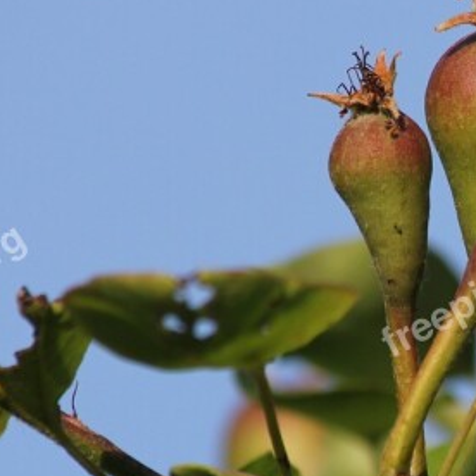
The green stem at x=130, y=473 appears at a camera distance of 29.1 centimetres.
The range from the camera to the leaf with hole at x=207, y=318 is 26.2 centimetres.
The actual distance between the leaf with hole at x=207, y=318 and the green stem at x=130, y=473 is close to 3.7 centimetres.
